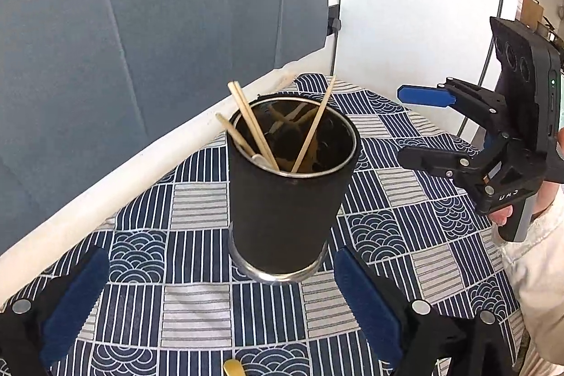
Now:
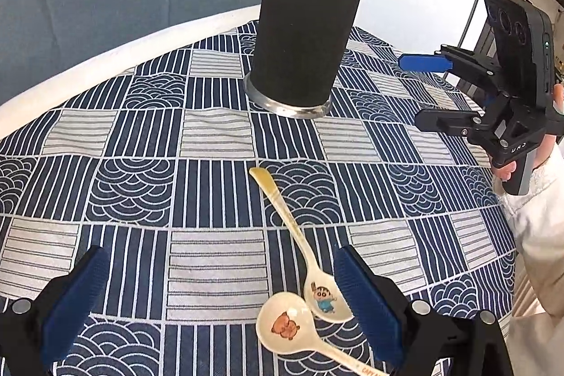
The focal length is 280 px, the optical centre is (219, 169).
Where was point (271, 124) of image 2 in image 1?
[253, 299]
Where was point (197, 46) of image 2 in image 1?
[180, 174]
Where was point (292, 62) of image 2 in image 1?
[270, 247]
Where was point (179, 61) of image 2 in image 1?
[160, 205]
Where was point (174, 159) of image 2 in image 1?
[156, 349]
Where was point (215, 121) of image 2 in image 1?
[194, 301]
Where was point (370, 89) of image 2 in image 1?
[378, 204]
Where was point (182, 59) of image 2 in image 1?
[163, 202]
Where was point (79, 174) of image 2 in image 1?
[77, 358]
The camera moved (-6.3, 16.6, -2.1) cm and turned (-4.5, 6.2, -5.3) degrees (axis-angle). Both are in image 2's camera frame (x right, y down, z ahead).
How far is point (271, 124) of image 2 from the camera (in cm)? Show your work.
Match in image 1: (253, 299)
Lens distortion: too large to triangulate
Depth ≈ 30.3 cm
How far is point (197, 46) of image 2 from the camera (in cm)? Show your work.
Match in image 1: (180, 174)
Lens distortion: too large to triangulate
Depth ≈ 40.9 cm
